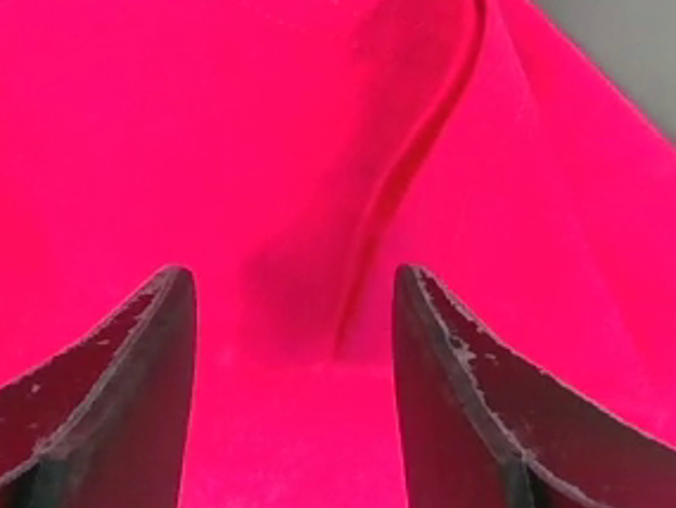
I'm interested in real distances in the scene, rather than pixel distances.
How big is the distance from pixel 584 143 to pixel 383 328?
2.04 inches

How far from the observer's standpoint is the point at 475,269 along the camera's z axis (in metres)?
0.178

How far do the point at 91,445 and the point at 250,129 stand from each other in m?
0.091

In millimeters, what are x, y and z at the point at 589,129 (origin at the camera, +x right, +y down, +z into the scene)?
(47, -24, 175)

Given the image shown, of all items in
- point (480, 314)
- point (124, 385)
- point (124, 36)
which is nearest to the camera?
point (124, 385)

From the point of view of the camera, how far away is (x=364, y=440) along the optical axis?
0.187 m

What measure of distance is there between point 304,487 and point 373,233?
54 mm

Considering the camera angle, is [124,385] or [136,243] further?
[136,243]

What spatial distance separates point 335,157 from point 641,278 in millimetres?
67

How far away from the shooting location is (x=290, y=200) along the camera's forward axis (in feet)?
0.548

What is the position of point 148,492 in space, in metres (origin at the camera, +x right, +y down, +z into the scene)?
(-0.021, 0.026, 0.105)

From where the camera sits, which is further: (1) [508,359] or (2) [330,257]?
(2) [330,257]

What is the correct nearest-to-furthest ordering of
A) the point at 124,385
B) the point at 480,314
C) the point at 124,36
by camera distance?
1. the point at 124,385
2. the point at 124,36
3. the point at 480,314

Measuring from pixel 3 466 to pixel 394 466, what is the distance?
12.4 cm

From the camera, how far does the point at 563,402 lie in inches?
3.74

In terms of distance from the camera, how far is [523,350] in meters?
0.186

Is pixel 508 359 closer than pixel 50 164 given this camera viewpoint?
Yes

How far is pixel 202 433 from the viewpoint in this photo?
0.594 feet

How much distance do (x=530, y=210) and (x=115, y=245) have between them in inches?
3.02

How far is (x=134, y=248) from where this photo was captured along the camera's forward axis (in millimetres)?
167

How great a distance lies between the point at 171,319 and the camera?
0.397 feet

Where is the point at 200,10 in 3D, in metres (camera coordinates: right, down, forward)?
(-0.024, -0.042, 0.155)

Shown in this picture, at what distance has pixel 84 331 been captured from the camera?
171mm
